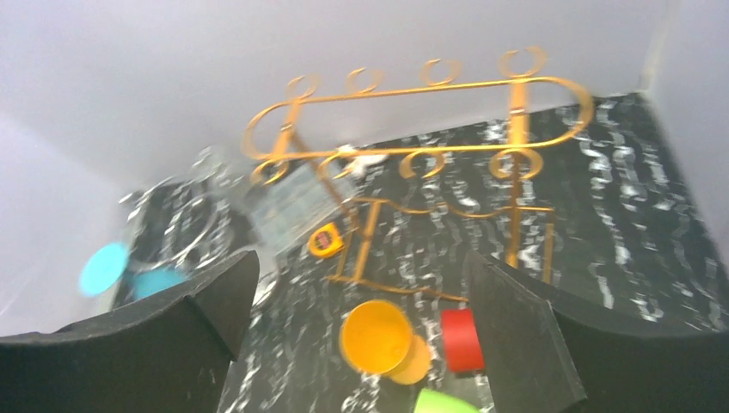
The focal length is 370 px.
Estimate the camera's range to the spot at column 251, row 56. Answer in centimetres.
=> I'd estimate 62.1 cm.
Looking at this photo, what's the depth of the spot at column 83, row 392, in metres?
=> Around 0.060 m.
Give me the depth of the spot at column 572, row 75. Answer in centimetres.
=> It's 64.2 cm away.
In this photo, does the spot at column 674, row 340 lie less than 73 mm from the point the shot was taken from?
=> Yes.
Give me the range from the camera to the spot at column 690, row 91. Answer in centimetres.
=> The spot at column 690, row 91 sits about 51.8 cm away.
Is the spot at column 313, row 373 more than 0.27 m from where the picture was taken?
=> Yes.
